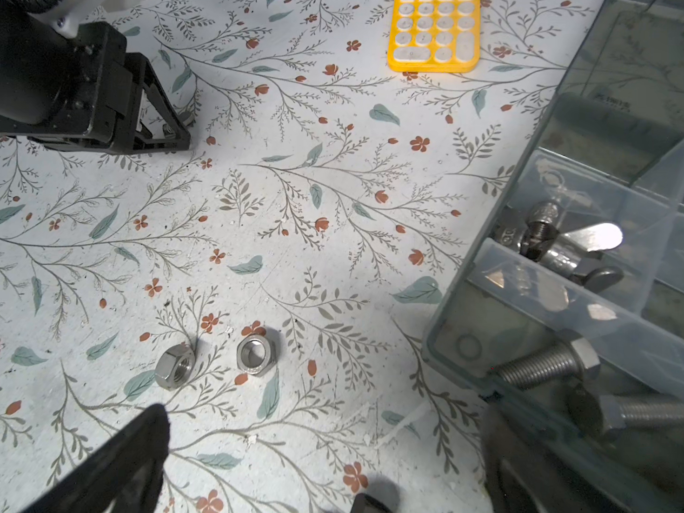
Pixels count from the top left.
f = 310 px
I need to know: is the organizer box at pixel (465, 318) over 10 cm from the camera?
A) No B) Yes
B
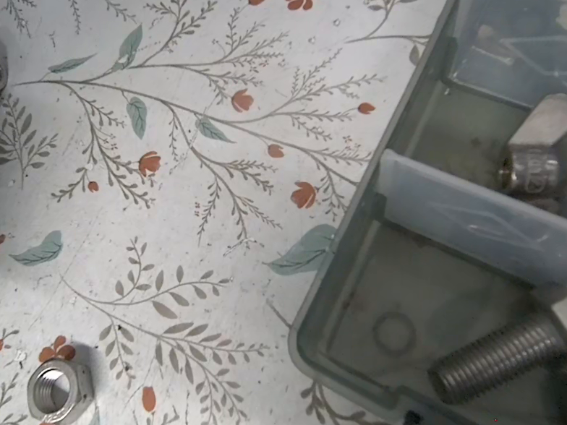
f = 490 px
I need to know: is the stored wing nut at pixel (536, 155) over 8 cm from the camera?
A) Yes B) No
A
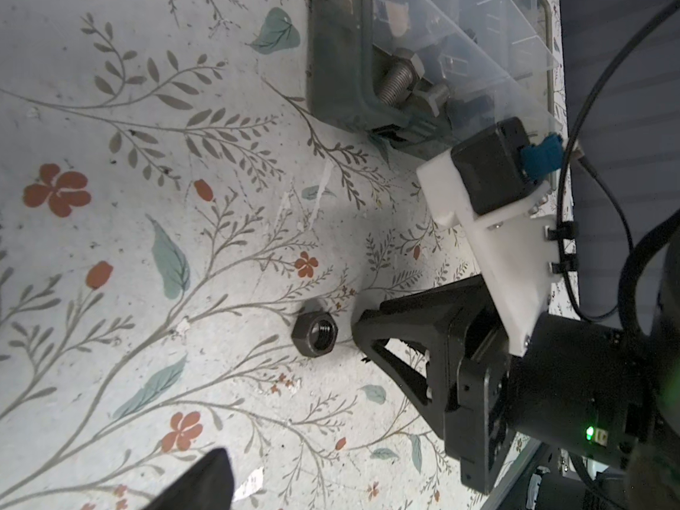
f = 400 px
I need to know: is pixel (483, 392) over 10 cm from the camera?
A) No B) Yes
B
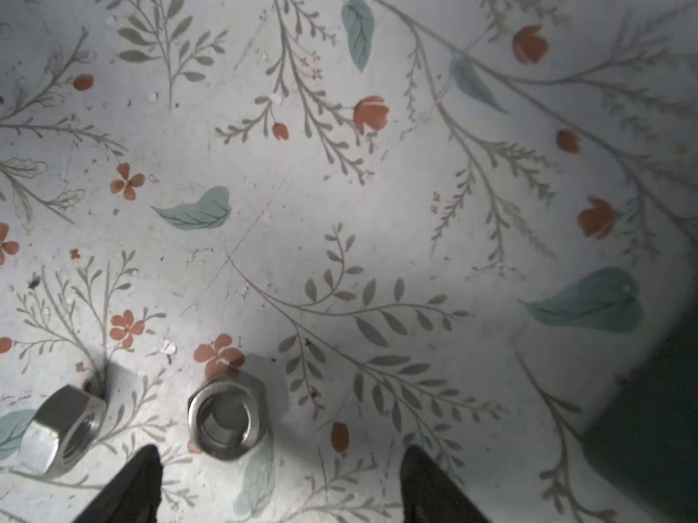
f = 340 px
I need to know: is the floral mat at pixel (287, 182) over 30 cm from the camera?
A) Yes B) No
B
